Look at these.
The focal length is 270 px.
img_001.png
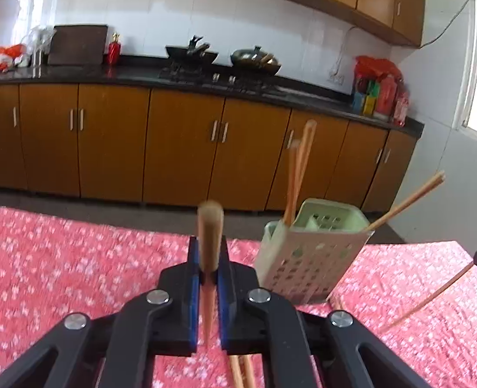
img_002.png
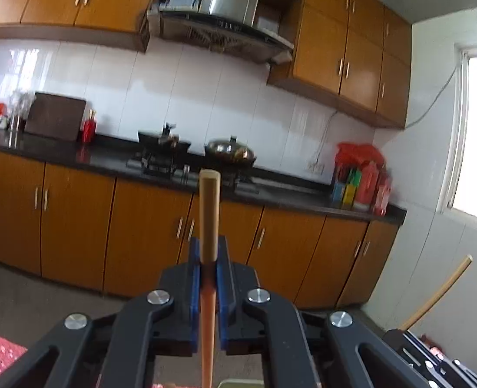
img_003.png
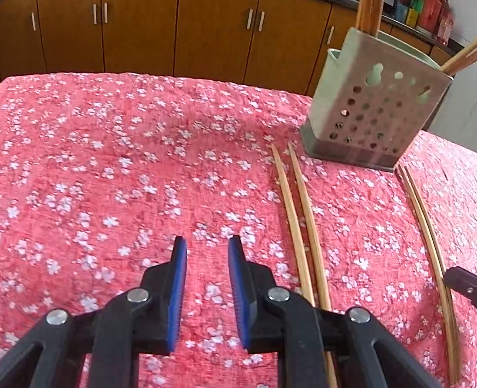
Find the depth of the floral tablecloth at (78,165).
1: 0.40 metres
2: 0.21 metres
2
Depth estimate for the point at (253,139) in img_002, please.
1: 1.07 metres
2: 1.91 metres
2
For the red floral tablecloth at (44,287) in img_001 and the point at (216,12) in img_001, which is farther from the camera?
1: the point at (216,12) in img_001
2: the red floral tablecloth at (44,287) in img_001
1
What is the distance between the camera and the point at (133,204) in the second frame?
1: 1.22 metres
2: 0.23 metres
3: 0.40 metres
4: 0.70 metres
1
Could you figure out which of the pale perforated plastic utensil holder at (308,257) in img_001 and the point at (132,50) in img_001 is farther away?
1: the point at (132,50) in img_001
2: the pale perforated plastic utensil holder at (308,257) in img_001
1
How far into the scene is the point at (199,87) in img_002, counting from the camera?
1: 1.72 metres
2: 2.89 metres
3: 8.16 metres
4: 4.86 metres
1
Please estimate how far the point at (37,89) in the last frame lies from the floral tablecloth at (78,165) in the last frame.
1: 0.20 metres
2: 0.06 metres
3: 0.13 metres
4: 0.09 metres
1
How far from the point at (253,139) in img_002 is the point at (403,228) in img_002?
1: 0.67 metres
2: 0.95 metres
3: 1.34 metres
3
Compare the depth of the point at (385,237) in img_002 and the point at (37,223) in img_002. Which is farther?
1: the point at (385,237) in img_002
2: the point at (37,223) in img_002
1
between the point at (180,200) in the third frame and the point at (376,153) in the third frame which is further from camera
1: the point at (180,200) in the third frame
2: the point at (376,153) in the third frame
2
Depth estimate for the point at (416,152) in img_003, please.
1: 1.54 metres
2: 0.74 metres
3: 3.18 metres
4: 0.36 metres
4
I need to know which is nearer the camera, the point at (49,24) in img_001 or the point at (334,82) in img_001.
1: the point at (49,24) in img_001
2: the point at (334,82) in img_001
1
